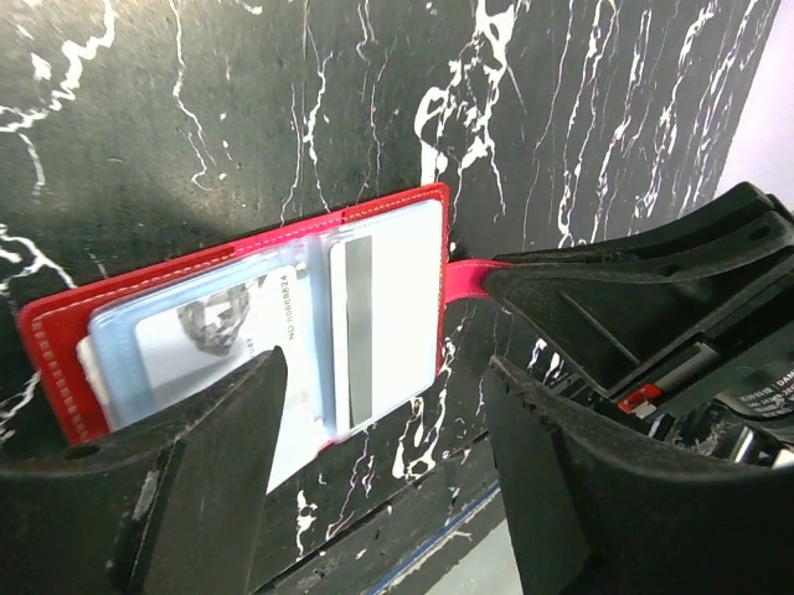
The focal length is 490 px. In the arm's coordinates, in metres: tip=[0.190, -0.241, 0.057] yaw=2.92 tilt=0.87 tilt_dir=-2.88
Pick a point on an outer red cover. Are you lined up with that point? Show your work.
Outer red cover: at (53, 322)
Going straight down, the gripper lands at: (306, 318)
Error right in the image ≈ -0.070 m
Error up in the image ≈ 0.025 m
Image right, in the arm's axes = (cos(yaw), sin(yaw)) = (cos(2.92), sin(2.92)) = (-0.976, 0.220)
Image up, in the arm's axes = (-sin(yaw), cos(yaw)) = (-0.220, -0.976)
Move = error right × image right + error up × image up = -0.070 × (-0.976, 0.220) + 0.025 × (-0.220, -0.976) = (0.063, -0.040) m
New position = tip + move = (0.190, -0.241) + (0.063, -0.040) = (0.253, -0.281) m
Distance to move = √(0.063² + (-0.040)²) = 0.075 m
Lined up (within 0.02 m)? 0.075 ≥ 0.02, so no
